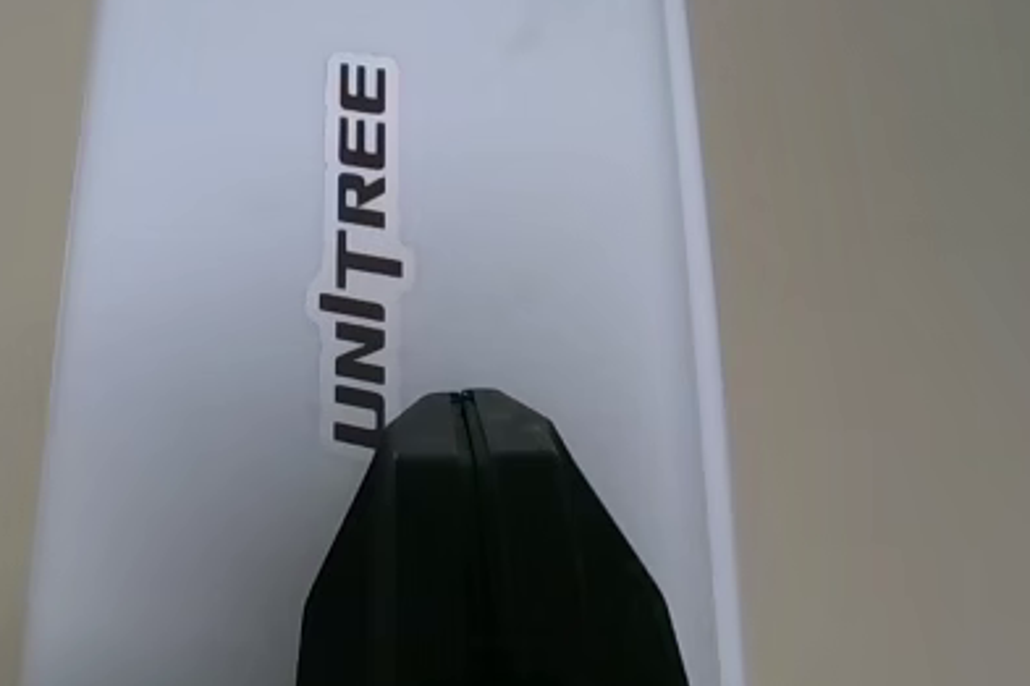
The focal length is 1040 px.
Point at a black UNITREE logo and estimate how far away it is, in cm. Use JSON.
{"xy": [365, 276], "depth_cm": 13.2}
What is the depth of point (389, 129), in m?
0.138
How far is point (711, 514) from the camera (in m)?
0.134
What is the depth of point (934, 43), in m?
0.152
